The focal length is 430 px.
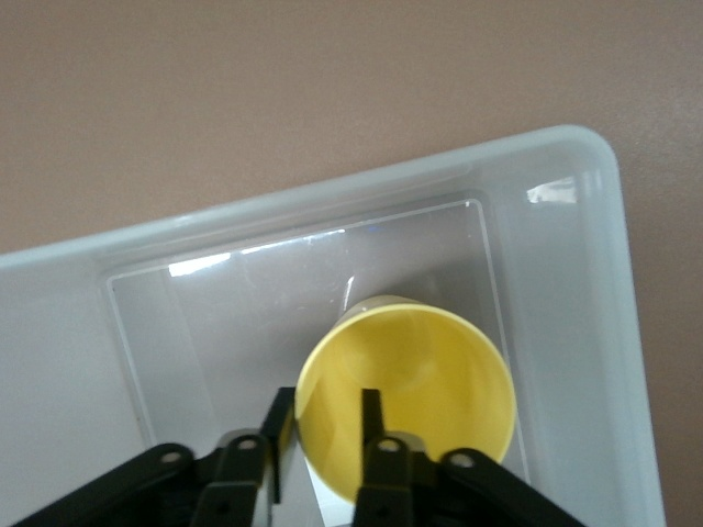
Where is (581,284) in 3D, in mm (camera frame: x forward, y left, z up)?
(218, -117, -9)

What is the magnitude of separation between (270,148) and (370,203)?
0.061 m

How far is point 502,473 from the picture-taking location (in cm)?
10.5

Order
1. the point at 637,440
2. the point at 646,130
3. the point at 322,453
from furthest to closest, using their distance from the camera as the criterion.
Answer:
the point at 646,130
the point at 322,453
the point at 637,440

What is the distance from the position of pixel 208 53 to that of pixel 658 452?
12.74 inches

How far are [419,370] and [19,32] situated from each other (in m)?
0.276

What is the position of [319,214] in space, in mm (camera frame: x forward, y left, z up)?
(219, 18, 28)

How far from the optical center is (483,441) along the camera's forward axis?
0.153 meters

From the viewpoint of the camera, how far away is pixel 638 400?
0.133 metres

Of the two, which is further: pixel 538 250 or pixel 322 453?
pixel 538 250

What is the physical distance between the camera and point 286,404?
0.146 m

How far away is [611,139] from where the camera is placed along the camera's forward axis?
0.213 m

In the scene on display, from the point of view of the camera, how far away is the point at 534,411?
231mm

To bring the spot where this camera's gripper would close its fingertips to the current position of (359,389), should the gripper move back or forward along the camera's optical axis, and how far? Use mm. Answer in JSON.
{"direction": "forward", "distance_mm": 61}

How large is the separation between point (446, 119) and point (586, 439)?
7.36 inches

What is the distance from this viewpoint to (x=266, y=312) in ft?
0.768

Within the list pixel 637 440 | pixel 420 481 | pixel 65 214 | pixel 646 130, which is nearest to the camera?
pixel 420 481

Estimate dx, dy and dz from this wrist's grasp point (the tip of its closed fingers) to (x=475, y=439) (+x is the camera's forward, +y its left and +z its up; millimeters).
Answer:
(-6, -55, -2)

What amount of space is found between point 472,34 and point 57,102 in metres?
0.222

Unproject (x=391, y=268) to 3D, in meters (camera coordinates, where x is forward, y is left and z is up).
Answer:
(0.227, -0.019, 0.000)

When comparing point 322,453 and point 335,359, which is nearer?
point 322,453

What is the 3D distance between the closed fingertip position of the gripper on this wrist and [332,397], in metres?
0.030

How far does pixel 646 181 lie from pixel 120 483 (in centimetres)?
25.2

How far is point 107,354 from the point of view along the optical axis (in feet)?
0.771

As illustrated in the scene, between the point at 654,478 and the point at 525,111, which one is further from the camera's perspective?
the point at 525,111

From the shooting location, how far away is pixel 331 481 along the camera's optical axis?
156 mm

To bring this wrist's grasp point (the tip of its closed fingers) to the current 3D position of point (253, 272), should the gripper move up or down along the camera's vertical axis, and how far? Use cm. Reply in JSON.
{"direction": "up", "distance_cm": 6.0}
